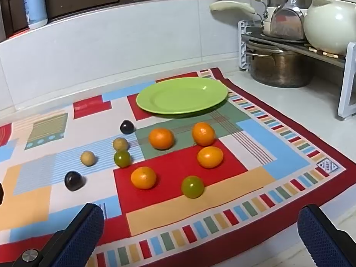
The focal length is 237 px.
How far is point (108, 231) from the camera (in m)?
0.260
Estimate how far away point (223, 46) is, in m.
0.717
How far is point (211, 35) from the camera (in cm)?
68.3
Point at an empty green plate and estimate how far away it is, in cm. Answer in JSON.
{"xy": [182, 95], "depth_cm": 59.0}
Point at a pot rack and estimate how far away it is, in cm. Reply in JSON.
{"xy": [297, 40], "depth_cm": 52.4}
